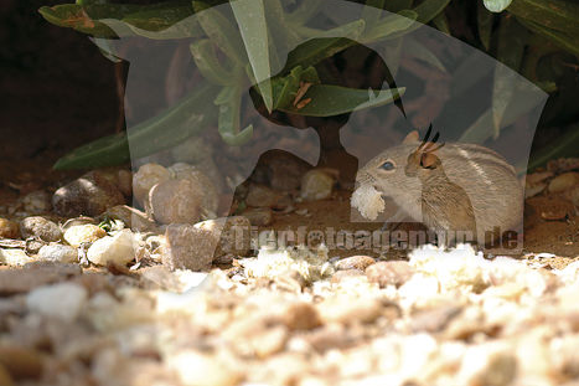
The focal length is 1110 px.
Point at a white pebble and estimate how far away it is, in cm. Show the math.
Location: (57, 300)
Endpoints: (26, 300), (86, 299)
Size in the image = sqrt((86 - 26)**2 + (300 - 299)**2) = 60 px
True size ~ 2.7 cm
Distance = focal length * true size / size in the image = 1110 * 2.7 / 60 = 50.0 cm
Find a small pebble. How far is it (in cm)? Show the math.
Location: (87, 196)
Endpoints: (51, 202), (119, 190)
Size in the image = sqrt((119 - 51)**2 + (202 - 190)**2) = 69 px
True size ~ 4.4 cm
Distance = focal length * true size / size in the image = 1110 * 4.4 / 69 = 70.8 cm
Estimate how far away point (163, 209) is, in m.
0.67
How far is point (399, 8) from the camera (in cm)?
66.4
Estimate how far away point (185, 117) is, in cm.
68.7
